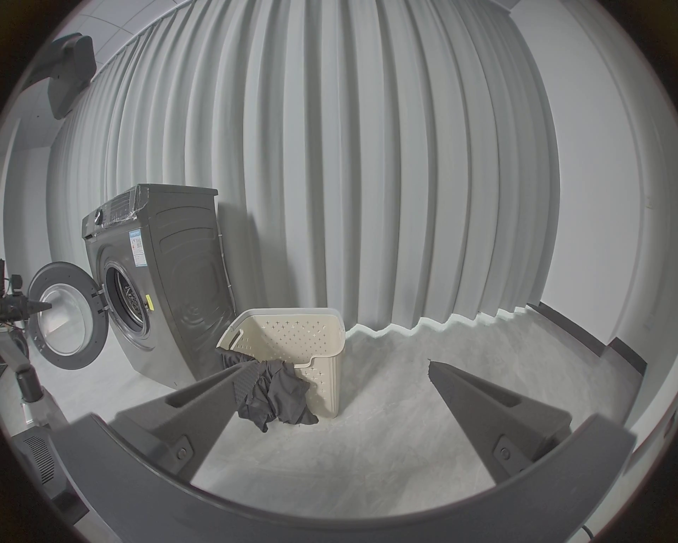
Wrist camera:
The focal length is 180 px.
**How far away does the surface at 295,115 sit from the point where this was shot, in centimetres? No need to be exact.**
72 centimetres

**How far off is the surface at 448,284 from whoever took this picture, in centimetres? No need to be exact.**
100 centimetres

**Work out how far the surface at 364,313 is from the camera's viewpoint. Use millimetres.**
1067 millimetres

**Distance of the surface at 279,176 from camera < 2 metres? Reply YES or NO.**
YES

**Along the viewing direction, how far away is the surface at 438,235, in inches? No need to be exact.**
37 inches

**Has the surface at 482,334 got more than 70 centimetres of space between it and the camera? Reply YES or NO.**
YES

